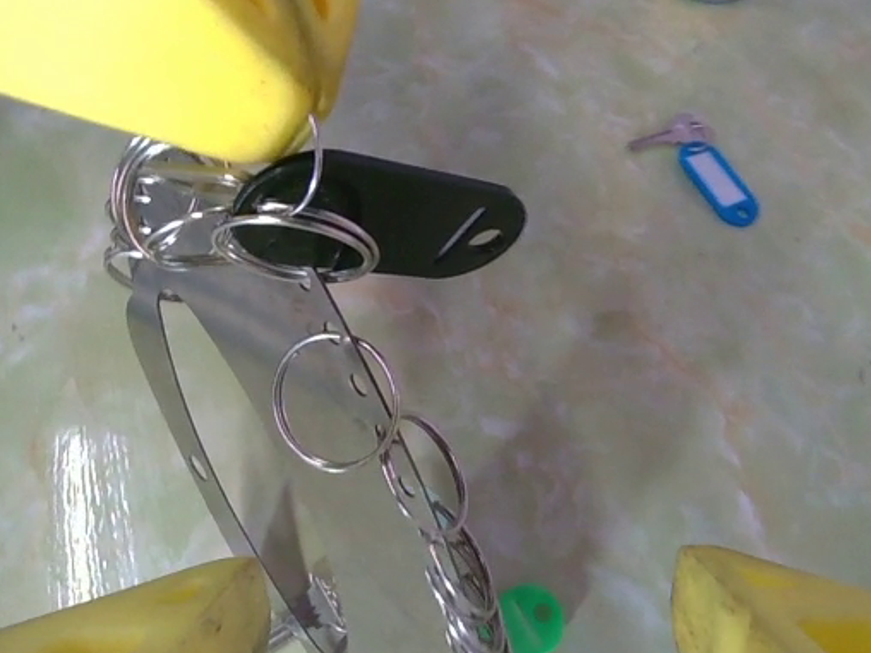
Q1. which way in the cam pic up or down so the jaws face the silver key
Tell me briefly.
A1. Camera frame says up.

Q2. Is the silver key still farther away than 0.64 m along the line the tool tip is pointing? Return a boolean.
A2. False

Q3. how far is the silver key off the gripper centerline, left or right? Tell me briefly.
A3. About 0.109 m to the right, I think.

